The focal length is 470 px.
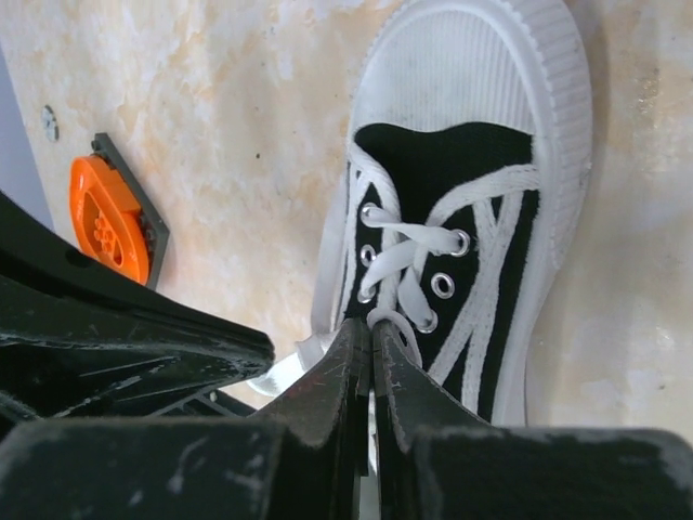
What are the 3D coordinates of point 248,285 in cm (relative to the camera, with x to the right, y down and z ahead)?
(-7.0, 1.8, 34.5)

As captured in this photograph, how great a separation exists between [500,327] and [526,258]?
2.4cm

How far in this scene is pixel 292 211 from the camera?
0.936 ft

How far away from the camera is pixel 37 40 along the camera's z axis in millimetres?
520

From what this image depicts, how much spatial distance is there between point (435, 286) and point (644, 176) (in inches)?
3.09

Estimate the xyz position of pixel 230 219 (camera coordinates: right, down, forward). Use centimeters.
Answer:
(-8.1, -2.9, 33.8)

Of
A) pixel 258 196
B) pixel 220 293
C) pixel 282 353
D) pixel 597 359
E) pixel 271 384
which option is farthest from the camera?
pixel 220 293

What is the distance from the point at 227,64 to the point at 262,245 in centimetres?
11.4

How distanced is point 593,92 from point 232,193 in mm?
239

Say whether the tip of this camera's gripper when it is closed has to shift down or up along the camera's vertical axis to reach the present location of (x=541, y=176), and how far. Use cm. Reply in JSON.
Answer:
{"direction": "up", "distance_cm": 4.7}

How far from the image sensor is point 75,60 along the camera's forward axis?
46.2 cm

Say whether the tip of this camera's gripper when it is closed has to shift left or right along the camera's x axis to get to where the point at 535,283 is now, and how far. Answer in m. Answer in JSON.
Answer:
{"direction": "right", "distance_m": 0.055}

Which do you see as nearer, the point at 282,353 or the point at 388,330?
the point at 388,330

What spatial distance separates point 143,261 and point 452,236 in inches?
13.59

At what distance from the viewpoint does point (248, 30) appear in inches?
10.69

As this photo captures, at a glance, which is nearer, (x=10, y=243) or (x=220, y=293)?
(x=10, y=243)

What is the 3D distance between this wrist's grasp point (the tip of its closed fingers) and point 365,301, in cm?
2.4

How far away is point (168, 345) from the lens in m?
0.174

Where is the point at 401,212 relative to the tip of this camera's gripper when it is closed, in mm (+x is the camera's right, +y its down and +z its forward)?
(12, -38, 18)

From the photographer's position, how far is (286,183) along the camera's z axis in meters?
0.283

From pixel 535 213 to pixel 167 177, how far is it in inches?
12.83

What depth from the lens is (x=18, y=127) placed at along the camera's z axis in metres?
0.664

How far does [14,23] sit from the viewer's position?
0.556 metres

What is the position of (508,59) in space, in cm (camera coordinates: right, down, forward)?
(4.6, -5.7, 13.0)

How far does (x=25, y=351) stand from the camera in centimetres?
16.9

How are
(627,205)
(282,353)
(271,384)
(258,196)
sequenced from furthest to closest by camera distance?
(282,353), (258,196), (271,384), (627,205)
